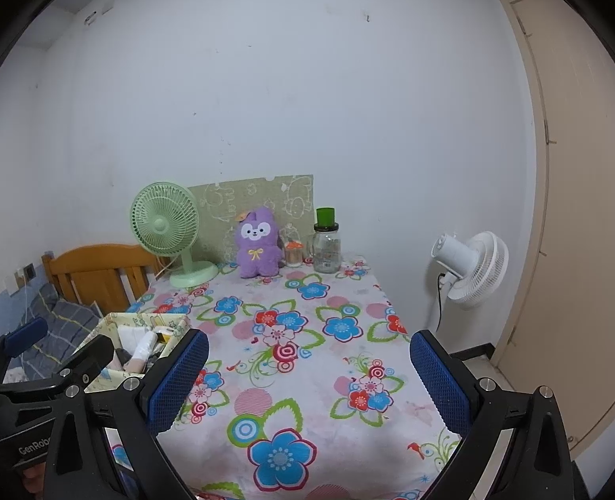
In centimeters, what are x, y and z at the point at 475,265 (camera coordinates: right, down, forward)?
(55.2, 4.3, 66.5)

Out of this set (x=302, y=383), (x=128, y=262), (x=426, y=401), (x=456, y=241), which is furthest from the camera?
(x=128, y=262)

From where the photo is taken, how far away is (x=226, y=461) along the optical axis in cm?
20.4

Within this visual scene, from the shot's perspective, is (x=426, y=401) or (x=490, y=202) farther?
(x=490, y=202)

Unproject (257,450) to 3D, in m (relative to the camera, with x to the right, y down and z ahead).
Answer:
(-0.063, 0.250, 0.225)

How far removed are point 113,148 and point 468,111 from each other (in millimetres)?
1376

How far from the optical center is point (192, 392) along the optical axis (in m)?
0.313

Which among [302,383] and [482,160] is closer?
[302,383]

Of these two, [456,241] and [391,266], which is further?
[391,266]

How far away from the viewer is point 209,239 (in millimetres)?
823

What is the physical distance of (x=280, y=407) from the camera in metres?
0.295

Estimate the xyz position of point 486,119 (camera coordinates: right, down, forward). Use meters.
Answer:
(0.716, -0.538, 0.678)

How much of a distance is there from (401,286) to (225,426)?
0.817 metres

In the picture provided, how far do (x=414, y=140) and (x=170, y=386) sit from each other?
2.926ft

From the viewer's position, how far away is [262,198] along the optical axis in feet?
2.581

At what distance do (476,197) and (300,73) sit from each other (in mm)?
800

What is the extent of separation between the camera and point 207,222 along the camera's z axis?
802 mm

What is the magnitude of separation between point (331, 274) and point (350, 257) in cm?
15.0

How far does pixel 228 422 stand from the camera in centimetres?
26.4

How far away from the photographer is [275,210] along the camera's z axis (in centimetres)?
80.2

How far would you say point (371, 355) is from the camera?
1.270 feet

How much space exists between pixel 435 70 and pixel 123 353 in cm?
120.3

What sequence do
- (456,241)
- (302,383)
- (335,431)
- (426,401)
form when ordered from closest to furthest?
(335,431) → (426,401) → (302,383) → (456,241)
